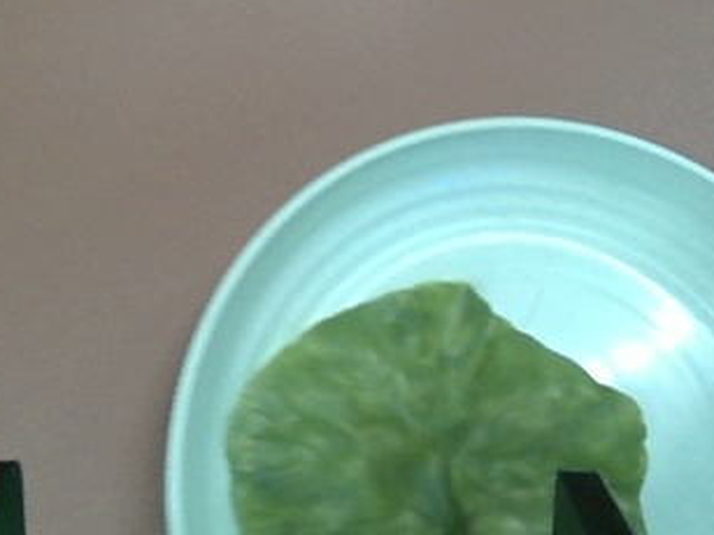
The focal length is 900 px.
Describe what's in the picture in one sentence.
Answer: A green lettuce leaf sits on a pale turquoise plate on a brown surface, with two dark gripper fingertips at the bottom edge.
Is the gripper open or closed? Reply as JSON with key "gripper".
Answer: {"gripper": "open"}
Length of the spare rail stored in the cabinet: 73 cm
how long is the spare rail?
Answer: 73 cm
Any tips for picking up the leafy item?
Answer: Grip gently, it tears easily
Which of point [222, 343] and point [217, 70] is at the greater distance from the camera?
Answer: point [217, 70]
